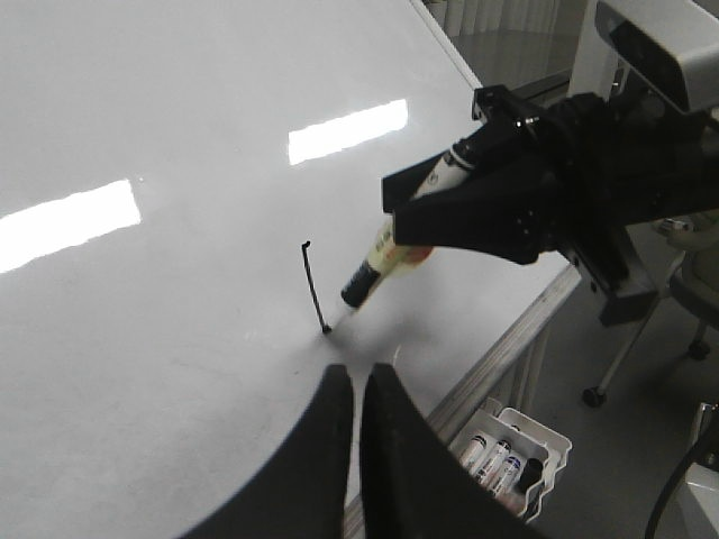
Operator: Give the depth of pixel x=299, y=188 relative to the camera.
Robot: 35.9 centimeters
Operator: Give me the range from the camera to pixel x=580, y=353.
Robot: 179.8 centimeters
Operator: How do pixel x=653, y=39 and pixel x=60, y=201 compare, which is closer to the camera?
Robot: Pixel x=653, y=39
